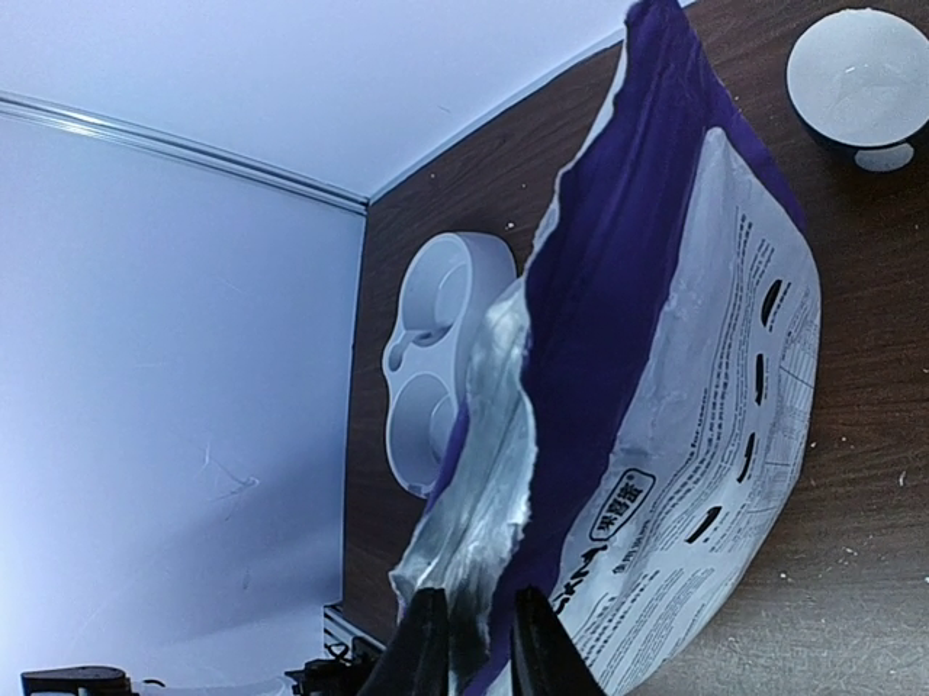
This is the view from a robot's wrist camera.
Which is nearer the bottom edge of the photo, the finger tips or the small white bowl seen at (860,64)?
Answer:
The finger tips are closer to the bottom edge than the small white bowl seen at (860,64).
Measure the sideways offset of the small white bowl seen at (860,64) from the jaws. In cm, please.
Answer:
Roughly 27.0 cm to the right for the small white bowl seen at (860,64).
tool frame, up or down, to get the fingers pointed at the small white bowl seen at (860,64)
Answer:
In gripper coordinates, the vertical direction toward the small white bowl seen at (860,64) is up.
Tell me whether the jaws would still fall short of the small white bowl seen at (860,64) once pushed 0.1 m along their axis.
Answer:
Yes
